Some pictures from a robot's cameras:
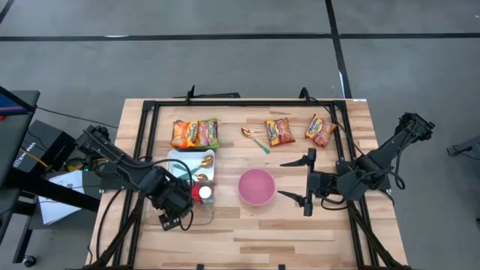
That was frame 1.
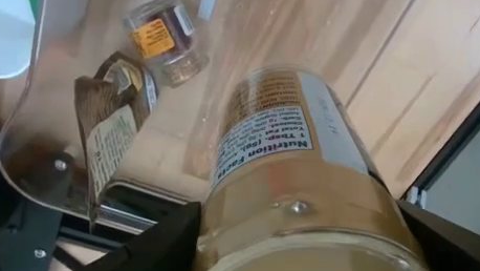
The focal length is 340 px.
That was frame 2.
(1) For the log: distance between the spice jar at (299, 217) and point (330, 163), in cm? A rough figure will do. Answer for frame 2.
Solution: 2 centimeters
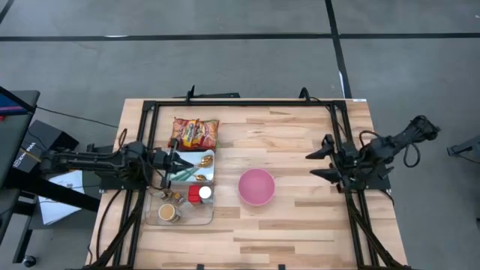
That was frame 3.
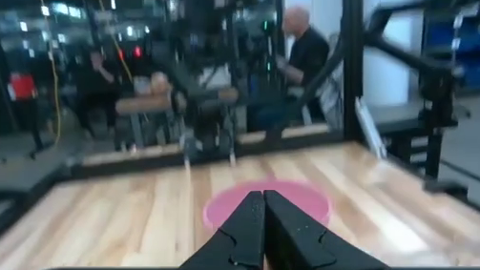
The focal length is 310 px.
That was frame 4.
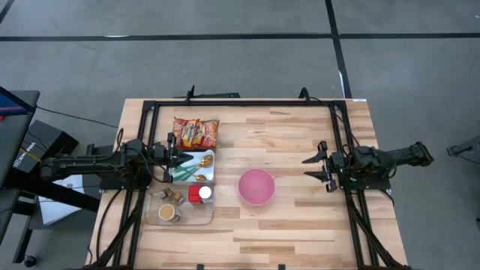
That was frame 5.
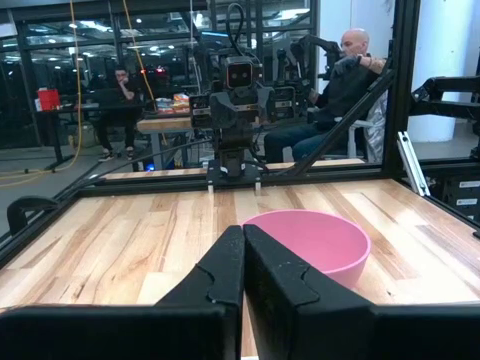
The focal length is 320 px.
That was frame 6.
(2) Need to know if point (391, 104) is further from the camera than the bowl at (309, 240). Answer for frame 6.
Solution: yep
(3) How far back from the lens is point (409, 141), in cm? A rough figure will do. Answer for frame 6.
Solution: 74 centimeters
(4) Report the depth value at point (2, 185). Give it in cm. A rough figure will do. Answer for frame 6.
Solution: 375 centimeters
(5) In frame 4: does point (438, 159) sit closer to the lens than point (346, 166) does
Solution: nope
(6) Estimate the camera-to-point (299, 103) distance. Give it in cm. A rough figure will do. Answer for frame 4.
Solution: 74 centimeters
